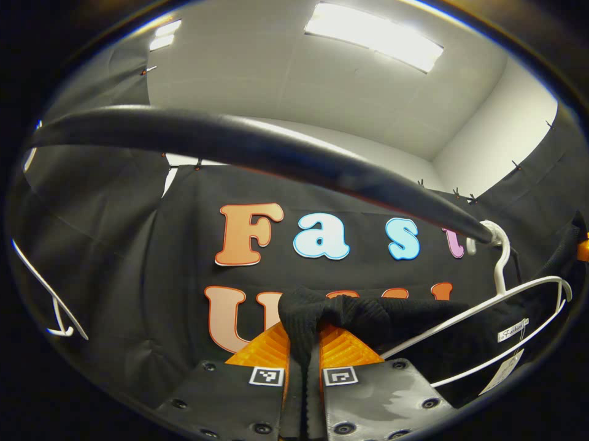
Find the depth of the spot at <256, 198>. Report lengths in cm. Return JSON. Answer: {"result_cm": 86.9}
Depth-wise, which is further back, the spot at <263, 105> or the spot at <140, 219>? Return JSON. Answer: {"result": "spot at <263, 105>"}
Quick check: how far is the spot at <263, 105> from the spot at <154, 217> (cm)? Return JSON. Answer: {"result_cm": 154.8}
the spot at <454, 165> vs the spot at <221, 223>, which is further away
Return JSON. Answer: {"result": "spot at <454, 165>"}
